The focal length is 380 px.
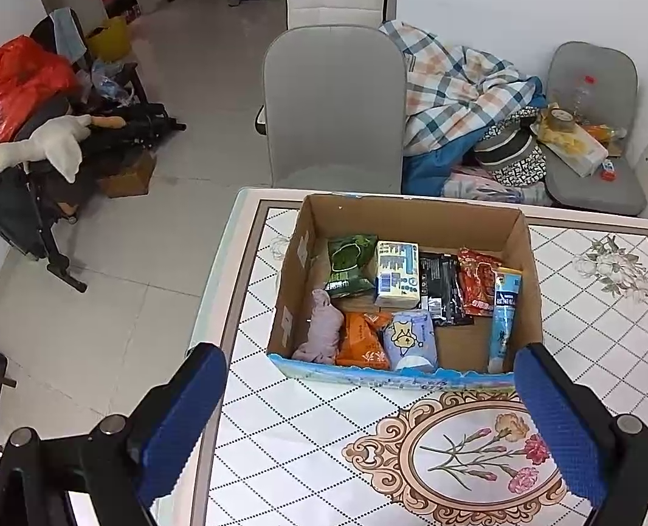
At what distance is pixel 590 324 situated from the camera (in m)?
0.496

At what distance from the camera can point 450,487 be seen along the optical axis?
0.417 metres

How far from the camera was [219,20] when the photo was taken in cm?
283.8

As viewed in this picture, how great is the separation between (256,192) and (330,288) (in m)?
0.282

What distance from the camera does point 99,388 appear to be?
126.3cm

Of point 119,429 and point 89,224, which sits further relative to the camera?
point 89,224

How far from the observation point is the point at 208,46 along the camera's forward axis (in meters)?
2.556

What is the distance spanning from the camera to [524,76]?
39.00 inches

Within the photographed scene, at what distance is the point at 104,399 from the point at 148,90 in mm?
2116

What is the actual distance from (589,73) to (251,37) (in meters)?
2.502

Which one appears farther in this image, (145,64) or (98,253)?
(145,64)

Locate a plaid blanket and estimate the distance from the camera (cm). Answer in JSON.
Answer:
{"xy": [451, 93], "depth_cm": 102.2}

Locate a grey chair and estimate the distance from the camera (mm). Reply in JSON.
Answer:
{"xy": [332, 105], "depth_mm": 933}

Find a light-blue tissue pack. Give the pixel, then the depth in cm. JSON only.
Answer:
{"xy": [413, 341], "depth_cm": 49.5}

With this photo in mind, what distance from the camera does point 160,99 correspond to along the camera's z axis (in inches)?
86.94

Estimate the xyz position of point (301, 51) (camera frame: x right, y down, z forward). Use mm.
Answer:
(-70, -530, 834)

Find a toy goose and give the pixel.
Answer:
(37, 148)

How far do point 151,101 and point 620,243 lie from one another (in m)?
2.667

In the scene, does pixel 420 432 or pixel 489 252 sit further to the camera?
pixel 489 252

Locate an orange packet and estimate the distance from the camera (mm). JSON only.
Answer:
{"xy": [363, 341], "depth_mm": 483}

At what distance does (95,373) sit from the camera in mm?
1295

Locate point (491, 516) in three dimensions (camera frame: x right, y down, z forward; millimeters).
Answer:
(213, 353, 384)

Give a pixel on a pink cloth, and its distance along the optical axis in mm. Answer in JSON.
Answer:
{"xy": [321, 327], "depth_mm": 500}
